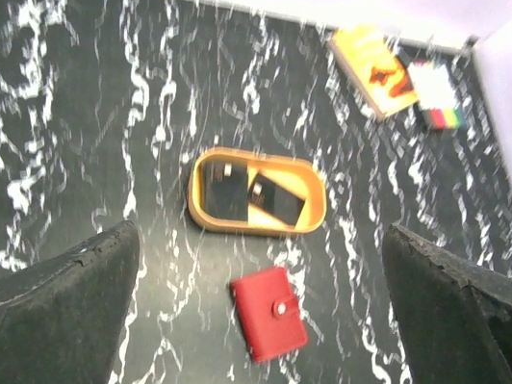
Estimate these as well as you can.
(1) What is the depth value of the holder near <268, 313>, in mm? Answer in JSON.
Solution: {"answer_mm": 528}
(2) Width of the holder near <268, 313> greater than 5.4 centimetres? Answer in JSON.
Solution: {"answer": true}
